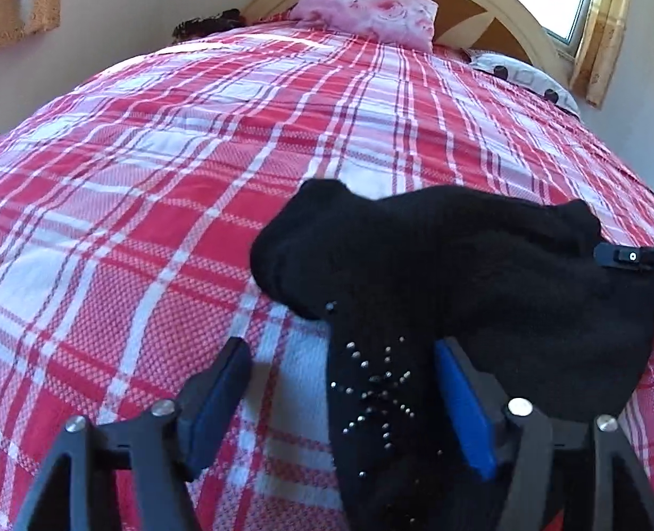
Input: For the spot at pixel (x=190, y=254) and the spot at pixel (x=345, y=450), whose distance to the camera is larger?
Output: Probably the spot at pixel (x=190, y=254).
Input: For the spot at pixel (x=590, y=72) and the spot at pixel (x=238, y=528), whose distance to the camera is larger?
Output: Probably the spot at pixel (x=590, y=72).
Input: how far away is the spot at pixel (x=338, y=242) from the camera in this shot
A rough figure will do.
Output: 10 centimetres.
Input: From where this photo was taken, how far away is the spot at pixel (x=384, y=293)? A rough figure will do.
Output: Looks like 10 centimetres.
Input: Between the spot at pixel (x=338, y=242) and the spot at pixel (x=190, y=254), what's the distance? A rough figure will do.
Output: It's about 9 centimetres.
